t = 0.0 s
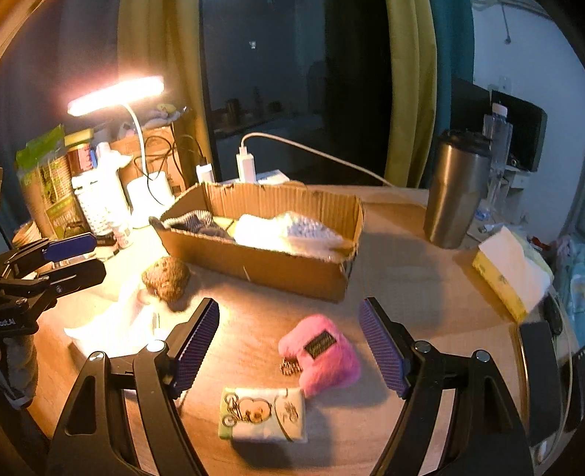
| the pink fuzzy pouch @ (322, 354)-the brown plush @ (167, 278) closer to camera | pink fuzzy pouch |
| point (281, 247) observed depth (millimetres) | 238 |
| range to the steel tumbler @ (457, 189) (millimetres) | 234 |
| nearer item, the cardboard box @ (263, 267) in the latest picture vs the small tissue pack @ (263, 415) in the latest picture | small tissue pack |
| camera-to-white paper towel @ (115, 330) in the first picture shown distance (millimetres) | 199 |
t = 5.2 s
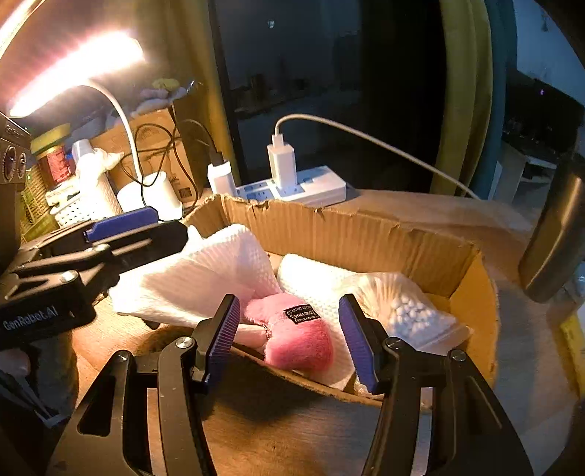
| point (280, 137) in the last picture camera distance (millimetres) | 283 |
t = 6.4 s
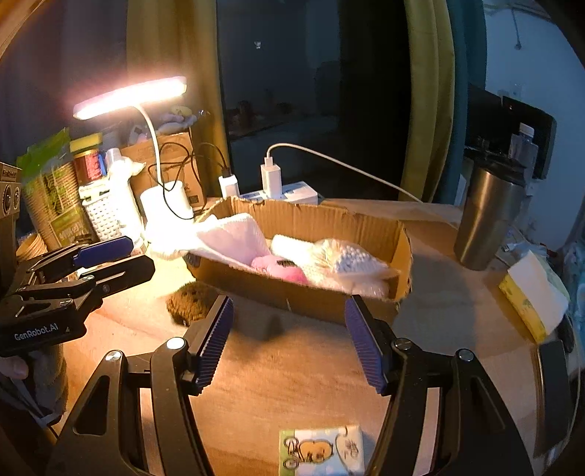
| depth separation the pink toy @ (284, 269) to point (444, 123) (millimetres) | 395 |
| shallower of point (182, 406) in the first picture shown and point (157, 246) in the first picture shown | point (182, 406) in the first picture shown |
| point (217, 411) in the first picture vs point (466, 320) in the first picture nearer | point (217, 411) in the first picture |
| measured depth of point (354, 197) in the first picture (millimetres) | 285 |
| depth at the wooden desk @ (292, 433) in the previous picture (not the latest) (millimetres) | 120 |
